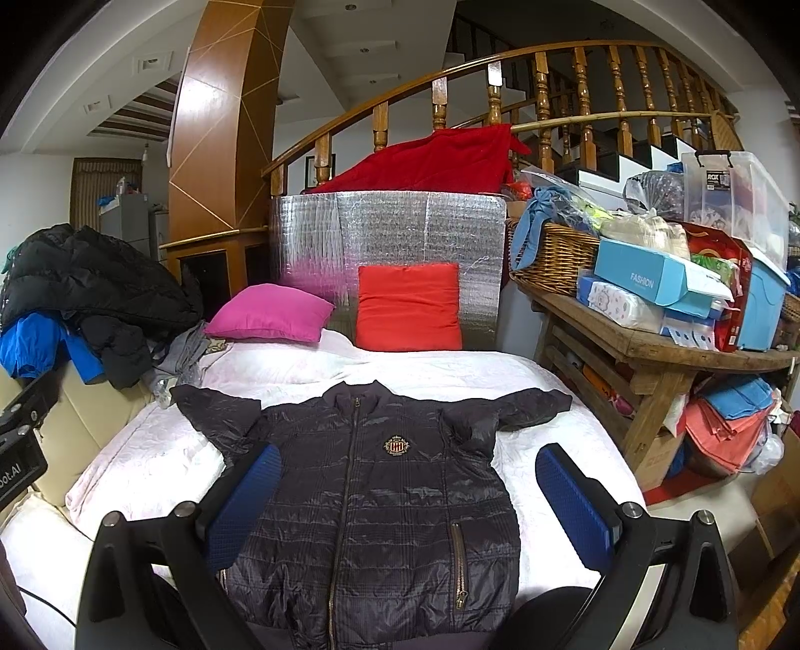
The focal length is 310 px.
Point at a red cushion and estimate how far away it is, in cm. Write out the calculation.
Pixel: (408, 308)
Opposite edges: (357, 308), (459, 306)
Apparent size = √((459 − 357)² + (308 − 306)²) = 102 px
Actual size ≈ 38.6 cm
Depth = focal length × actual size / apparent size = 310 × 38.6 / 102 = 117.3 cm
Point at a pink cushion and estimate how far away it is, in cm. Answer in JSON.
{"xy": [270, 313], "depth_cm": 86.3}
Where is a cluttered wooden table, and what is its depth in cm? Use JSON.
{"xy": [650, 345], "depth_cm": 47.2}
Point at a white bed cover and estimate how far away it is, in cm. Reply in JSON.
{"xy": [150, 465], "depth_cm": 45.4}
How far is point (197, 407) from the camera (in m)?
0.632
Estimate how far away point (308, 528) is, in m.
0.380
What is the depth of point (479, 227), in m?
1.121
